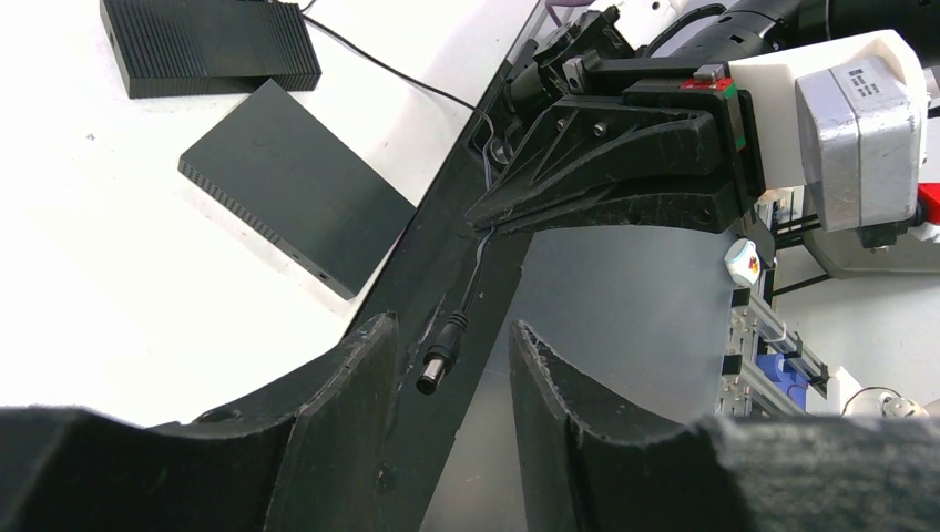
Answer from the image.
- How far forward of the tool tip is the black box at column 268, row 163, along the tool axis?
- About 8.2 in.
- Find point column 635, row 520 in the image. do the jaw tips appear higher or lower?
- In the image, the jaw tips appear higher than point column 635, row 520.
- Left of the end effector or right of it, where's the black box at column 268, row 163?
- Should be left.
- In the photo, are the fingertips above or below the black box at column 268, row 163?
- In the photo, the fingertips are below the black box at column 268, row 163.
